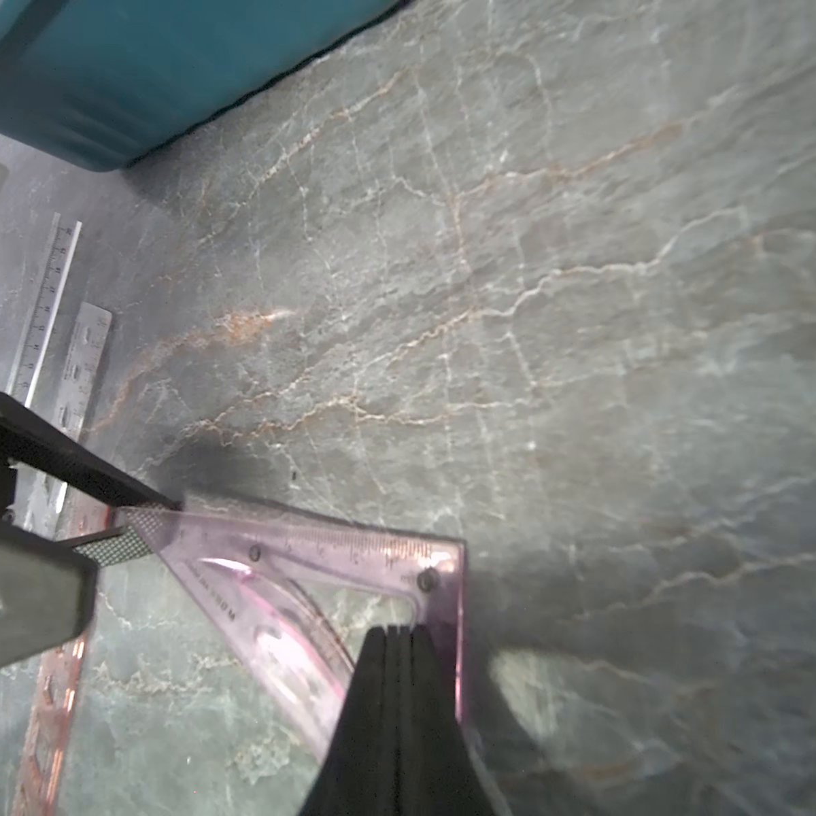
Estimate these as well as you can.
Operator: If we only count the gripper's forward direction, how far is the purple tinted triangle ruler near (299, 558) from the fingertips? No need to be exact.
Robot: Approx. 3 cm
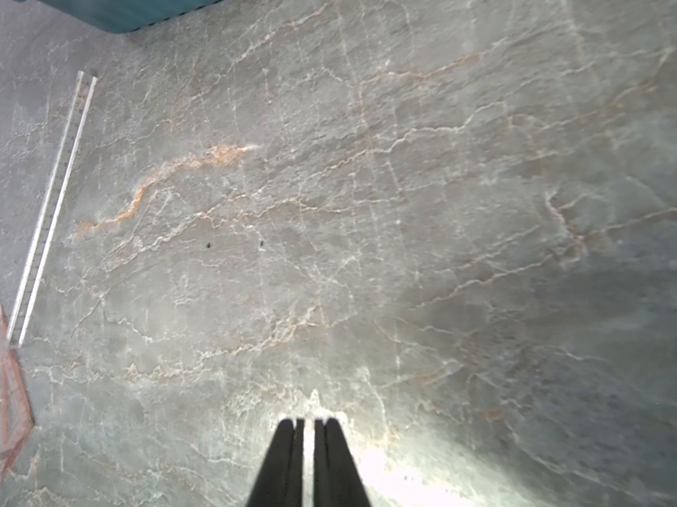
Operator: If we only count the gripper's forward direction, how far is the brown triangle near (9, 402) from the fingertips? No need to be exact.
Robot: Approx. 15 cm
